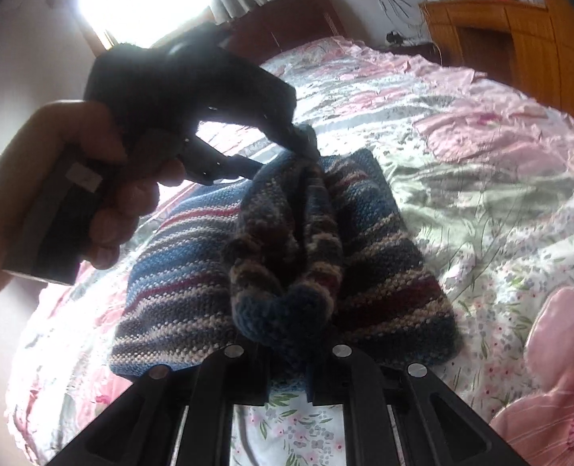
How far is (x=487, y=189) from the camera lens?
0.155 metres

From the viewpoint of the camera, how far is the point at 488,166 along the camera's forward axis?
6.62 inches

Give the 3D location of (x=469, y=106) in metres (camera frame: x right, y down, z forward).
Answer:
(0.257, -0.181, 0.242)

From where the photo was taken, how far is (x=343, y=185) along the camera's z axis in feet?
0.672

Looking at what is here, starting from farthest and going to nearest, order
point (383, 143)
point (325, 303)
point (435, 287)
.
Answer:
point (383, 143), point (435, 287), point (325, 303)

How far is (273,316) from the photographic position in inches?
3.12

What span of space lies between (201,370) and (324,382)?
1.53 inches

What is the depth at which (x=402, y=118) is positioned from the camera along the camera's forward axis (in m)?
0.288

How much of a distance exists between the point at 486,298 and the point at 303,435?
13.4 cm

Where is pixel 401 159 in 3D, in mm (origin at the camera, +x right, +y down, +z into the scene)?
(120, -78, 231)

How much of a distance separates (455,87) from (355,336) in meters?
0.444

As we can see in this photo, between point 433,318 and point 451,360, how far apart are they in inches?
1.10

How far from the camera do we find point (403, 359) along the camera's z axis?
0.094 meters

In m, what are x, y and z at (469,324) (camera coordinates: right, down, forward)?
(0.099, 0.049, 0.100)

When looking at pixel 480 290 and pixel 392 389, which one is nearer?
pixel 392 389

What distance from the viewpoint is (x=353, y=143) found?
0.297 meters

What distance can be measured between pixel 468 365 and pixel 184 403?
0.412ft

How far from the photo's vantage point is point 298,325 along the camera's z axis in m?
0.080

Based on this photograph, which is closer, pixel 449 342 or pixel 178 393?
pixel 178 393

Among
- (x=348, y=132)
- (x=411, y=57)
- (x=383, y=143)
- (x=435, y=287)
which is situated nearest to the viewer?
(x=435, y=287)

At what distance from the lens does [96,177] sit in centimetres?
8.5

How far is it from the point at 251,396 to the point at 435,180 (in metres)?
0.217

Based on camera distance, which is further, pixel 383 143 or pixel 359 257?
pixel 383 143
